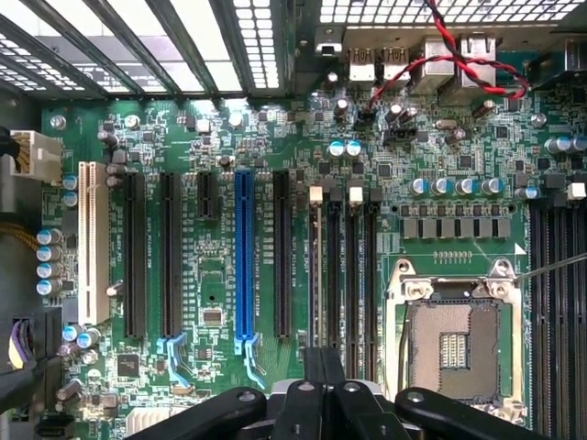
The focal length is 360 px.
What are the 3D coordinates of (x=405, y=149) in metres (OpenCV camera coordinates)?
(0.064, -0.042, 0.203)

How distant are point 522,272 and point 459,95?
105 mm

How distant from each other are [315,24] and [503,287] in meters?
0.168

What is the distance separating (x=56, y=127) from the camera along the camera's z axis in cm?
20.1

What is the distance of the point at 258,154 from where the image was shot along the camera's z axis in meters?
0.203

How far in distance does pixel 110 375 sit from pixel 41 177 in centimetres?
11.5

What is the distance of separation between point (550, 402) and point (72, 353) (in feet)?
0.886

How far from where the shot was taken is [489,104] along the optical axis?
0.192 metres

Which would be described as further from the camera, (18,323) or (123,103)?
(123,103)

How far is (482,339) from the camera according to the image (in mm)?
200

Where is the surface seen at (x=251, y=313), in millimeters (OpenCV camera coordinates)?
(-22, 49, 198)

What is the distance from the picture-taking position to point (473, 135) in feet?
0.667

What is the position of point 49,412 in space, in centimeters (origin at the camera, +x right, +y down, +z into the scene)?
(-13.8, 10.7, 20.2)

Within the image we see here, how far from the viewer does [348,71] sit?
0.622 ft

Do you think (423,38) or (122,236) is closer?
(423,38)

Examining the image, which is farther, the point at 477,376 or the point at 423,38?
the point at 477,376

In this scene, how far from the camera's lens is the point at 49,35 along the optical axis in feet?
0.458

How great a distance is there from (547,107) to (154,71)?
0.700ft

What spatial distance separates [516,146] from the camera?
0.666 ft

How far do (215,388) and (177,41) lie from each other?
0.175m

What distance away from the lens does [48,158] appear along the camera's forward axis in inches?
7.39
